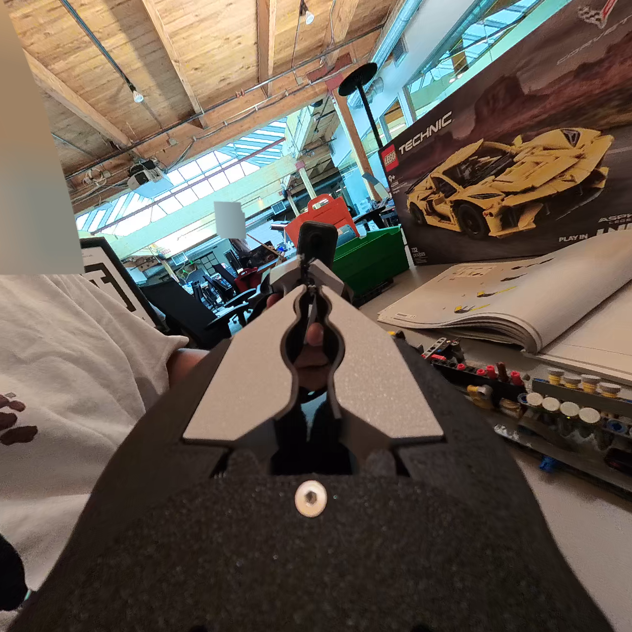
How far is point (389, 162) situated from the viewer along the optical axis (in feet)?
1.774

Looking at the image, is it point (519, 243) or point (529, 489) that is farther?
point (519, 243)

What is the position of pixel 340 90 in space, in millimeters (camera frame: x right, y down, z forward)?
(244, -2216, 2600)

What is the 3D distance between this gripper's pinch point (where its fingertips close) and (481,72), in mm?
420

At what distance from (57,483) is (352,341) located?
264 mm

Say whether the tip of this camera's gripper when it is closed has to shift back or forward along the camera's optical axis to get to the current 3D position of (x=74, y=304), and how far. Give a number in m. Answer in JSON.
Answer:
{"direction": "forward", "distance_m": 0.151}

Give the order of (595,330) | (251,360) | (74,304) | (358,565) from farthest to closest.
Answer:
(74,304), (595,330), (251,360), (358,565)

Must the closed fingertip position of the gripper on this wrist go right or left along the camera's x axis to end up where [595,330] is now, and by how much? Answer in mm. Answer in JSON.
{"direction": "right", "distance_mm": 239}

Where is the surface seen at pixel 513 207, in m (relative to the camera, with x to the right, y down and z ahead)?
(0.290, -0.160, 0.389)

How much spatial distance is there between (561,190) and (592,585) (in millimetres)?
401

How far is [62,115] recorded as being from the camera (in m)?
3.261

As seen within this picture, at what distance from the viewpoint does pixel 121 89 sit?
3.359m

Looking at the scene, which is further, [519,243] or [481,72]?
[519,243]

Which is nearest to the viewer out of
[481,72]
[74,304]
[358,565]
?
[358,565]

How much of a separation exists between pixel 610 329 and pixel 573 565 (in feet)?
0.619

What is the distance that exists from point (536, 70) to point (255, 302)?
2.857 ft

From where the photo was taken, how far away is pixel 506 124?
35.0 centimetres

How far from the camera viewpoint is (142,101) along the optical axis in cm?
361.5

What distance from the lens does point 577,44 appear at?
0.883 feet

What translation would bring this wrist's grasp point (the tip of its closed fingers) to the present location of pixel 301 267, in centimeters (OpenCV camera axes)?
(-0.8, -1.5, 1.3)

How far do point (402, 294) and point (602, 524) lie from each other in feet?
1.352

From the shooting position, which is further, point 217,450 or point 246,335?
point 246,335

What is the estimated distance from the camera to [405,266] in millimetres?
628

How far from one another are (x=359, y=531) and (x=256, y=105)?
18.686ft

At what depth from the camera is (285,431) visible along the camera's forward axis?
0.075 m

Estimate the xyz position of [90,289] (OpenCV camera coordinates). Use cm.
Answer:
(-30.6, -3.6, 35.9)

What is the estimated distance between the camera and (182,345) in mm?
443
